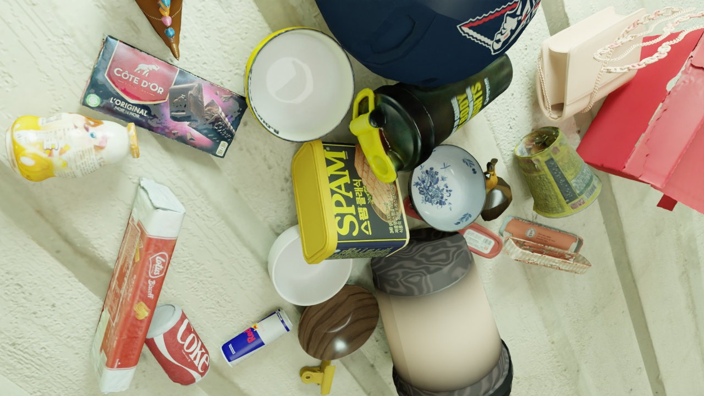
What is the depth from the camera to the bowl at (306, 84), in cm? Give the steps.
Edge pixels: (299, 27), (299, 142)
Real size across the view: about 12.4 cm
Size in pixels = 142 - 27 = 115 px
Focal length: about 500 px
Depth = focal length * real size / size in pixels = 500 * 12.4 / 115 = 53.9 cm
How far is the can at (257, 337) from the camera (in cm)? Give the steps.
Edge pixels: (224, 358), (288, 317)
Real size across the view: about 10.0 cm
Size in pixels = sqrt((288 - 224)^2 + (358 - 317)^2) = 76 px
Depth = focal length * real size / size in pixels = 500 * 10.0 / 76 = 65.8 cm
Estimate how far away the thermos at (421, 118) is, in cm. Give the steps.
Edge pixels: (360, 146), (508, 57)
Real size across the view: about 19.8 cm
Size in pixels = sqrt((508 - 360)^2 + (146 - 57)^2) = 173 px
Depth = focal length * real size / size in pixels = 500 * 19.8 / 173 = 57.2 cm
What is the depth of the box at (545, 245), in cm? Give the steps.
Edge pixels: (503, 242), (591, 264)
Real size across the view: about 14.4 cm
Size in pixels = sqrt((591 - 503)^2 + (264 - 242)^2) = 91 px
Depth = focal length * real size / size in pixels = 500 * 14.4 / 91 = 79.1 cm
